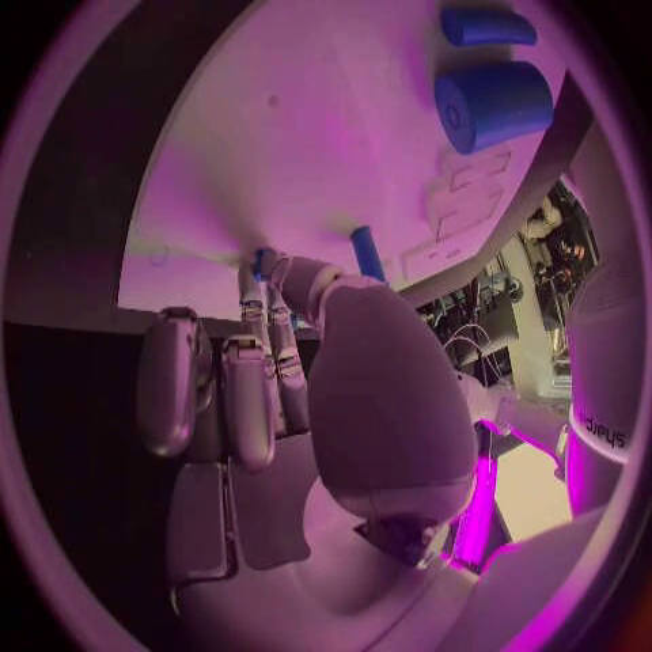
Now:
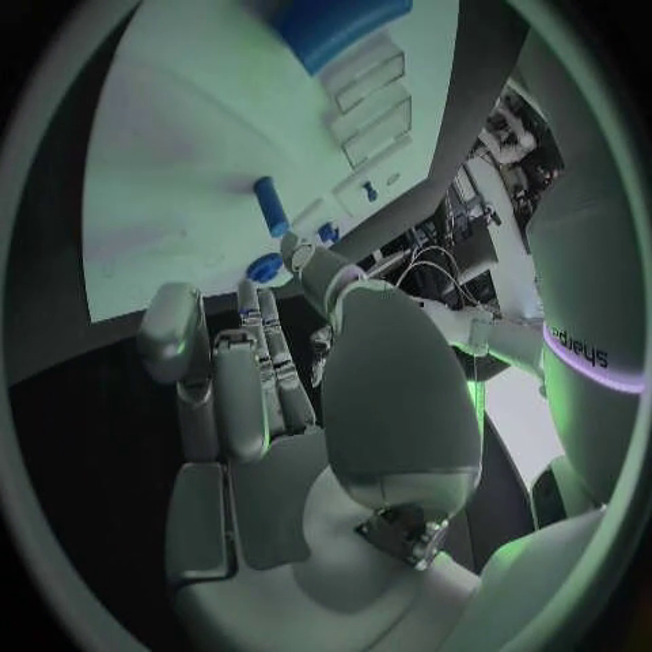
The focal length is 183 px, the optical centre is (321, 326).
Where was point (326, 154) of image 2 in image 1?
[415, 220]
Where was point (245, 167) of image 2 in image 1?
[348, 208]
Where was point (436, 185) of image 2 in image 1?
[480, 261]
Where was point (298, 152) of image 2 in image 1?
[395, 211]
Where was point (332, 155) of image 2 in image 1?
[416, 222]
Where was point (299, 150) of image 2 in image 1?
[398, 209]
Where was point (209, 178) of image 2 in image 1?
[312, 205]
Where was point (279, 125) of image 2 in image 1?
[394, 180]
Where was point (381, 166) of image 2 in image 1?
[451, 241]
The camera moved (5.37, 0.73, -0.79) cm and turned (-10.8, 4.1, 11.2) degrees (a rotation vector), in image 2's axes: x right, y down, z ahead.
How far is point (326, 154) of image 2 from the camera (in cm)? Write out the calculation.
Match in image 1: (415, 220)
Lens distortion: too large to triangulate
Estimated depth ~ 14.2 cm
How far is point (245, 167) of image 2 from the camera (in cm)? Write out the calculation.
Match in image 1: (348, 208)
Lens distortion: too large to triangulate
Estimated depth ~ 11.2 cm
